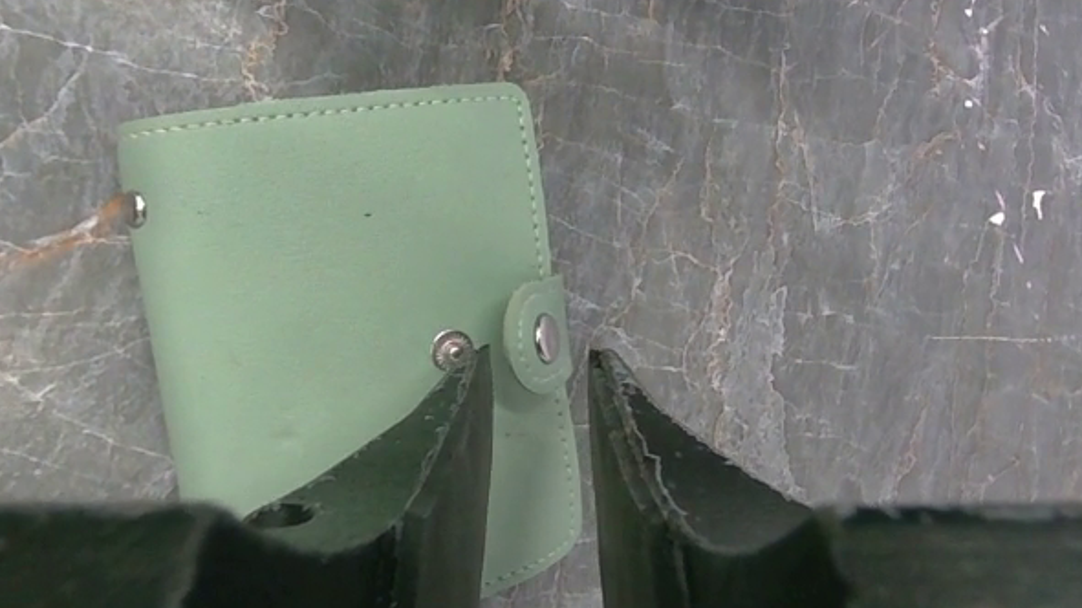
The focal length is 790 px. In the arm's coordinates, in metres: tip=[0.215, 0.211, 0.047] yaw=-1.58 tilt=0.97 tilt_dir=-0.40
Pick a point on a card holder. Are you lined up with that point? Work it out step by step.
Card holder: at (341, 233)
Where the gripper would land if lowered straight down: (512, 351)
Gap right in the picture ≈ -0.031 m
Gap up in the picture ≈ 0.024 m
Picture right, in the arm's axes = (cos(yaw), sin(yaw)) = (cos(-1.58), sin(-1.58)) = (-0.009, -1.000)
Picture up, in the arm's axes = (-sin(yaw), cos(yaw)) = (1.000, -0.009)
Move = gap right · picture right + gap up · picture up = -0.031 · (-0.009, -1.000) + 0.024 · (1.000, -0.009) = (0.024, 0.031) m
Target = tip + move = (0.215, 0.211) + (0.024, 0.031) = (0.239, 0.242) m
Length of the move = √(0.024² + 0.031²) = 0.039 m
Lined up (within 0.02 m)? 0.039 ≥ 0.02, so no
